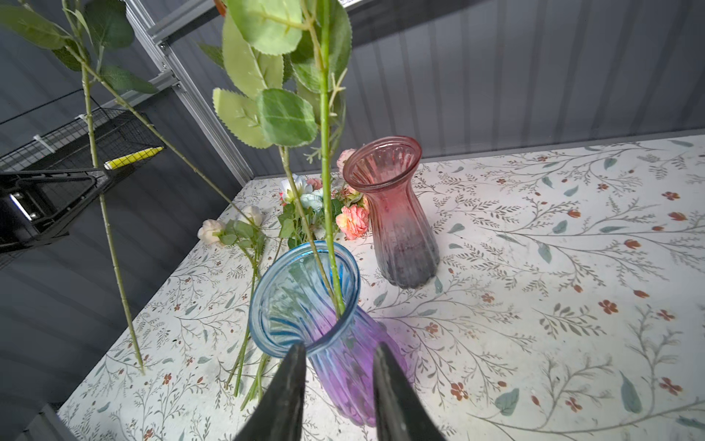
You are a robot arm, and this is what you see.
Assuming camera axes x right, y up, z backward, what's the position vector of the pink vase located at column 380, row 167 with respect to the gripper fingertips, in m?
(0.058, 0.112, -0.250)
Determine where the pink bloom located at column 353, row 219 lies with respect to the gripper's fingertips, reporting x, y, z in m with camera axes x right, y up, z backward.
(0.031, 0.042, -0.419)
